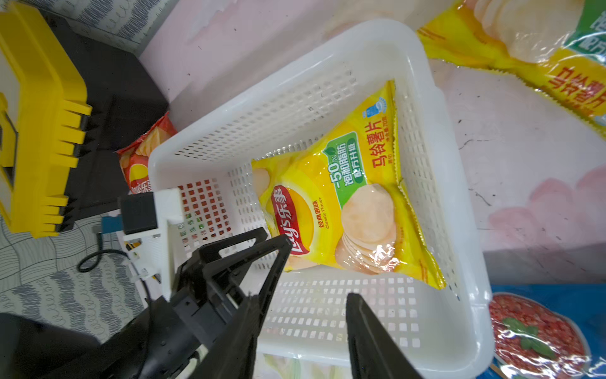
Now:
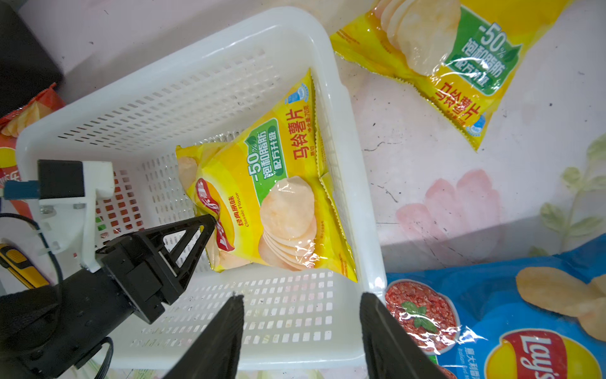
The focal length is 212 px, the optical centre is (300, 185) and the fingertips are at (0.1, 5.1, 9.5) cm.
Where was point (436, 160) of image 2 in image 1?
[545, 157]
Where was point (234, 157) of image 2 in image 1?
[315, 166]
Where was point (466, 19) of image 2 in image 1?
out of view
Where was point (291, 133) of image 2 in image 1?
[369, 143]
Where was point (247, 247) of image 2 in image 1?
[324, 249]
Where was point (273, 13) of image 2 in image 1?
[360, 30]
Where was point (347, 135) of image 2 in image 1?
[441, 139]
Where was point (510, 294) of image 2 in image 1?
out of view
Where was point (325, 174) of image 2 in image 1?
[402, 181]
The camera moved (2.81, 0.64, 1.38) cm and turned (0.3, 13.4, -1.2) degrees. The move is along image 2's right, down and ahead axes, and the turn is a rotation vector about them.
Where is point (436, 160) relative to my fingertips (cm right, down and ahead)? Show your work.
Same point in image 1: (545, 157)
Lens distortion: small
Without the rotation = (545, 157) rotated by (-0.3, -13.4, 1.2) degrees = (453, 167)
Disparity in x = 453 − 436 = 17 px
Pixels from centre = 453 − 300 = 153 px
Depth = (focal length × move right − pixels from centre × move ahead) ÷ disparity = (212 × 2.81 − 153 × 1.38) ÷ 17 = (595.72 − 211.14) ÷ 17 = 384.58 ÷ 17 = 22.6 cm
Right of the camera ≈ 14.6 cm
Down from the camera ≈ -2.5 cm
From the fingertips = (right, down, depth) − fingertips = (14.6, -2.5, 22.6) − (0.1, 5.1, 9.5) = (14.5, -7.6, 13.1) cm
If I closed now, would that point be between the fingertips? no
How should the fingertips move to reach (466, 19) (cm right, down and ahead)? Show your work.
Same point in image 1: out of view, so can't triangulate
Depth ≈ 15.6 cm
Right of the camera ≈ 12.3 cm
Down from the camera ≈ -11.4 cm
From the fingertips = (right, down, depth) − fingertips = (12.3, -11.4, 15.6) − (0.1, 5.1, 9.5) = (12.2, -16.5, 6.1) cm
If I closed now, would that point be between the fingertips? no
